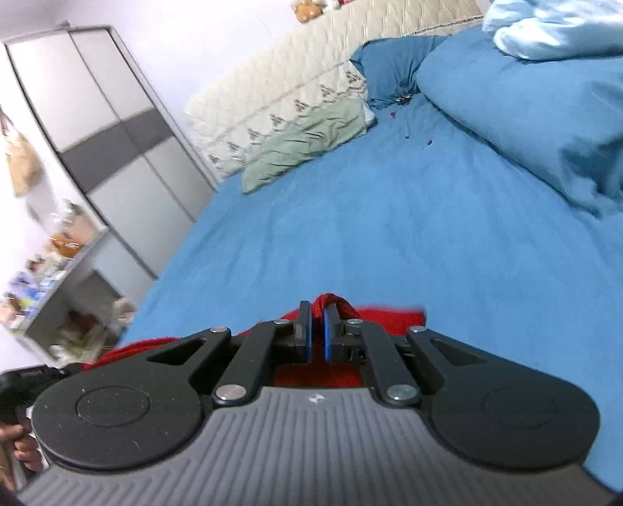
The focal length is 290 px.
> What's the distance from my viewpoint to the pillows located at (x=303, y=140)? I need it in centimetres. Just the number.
113.8
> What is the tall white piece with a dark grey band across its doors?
It is a wardrobe.
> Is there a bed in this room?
Yes, there is.
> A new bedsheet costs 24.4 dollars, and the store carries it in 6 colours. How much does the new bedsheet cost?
The new bedsheet costs 24.4 dollars.
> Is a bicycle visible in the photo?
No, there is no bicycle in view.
